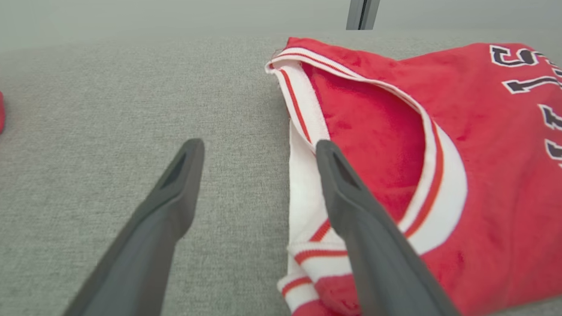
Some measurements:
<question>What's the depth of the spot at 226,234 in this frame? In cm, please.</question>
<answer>Approximately 15.1 cm.</answer>
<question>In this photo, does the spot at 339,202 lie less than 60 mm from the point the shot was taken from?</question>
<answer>No.</answer>
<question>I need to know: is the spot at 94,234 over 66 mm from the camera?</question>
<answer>Yes.</answer>
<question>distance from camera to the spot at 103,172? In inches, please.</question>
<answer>Approximately 7.0 in.</answer>
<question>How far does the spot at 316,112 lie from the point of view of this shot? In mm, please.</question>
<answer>Approximately 175 mm.</answer>
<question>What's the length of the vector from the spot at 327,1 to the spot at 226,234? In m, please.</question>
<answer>Approximately 0.599 m.</answer>
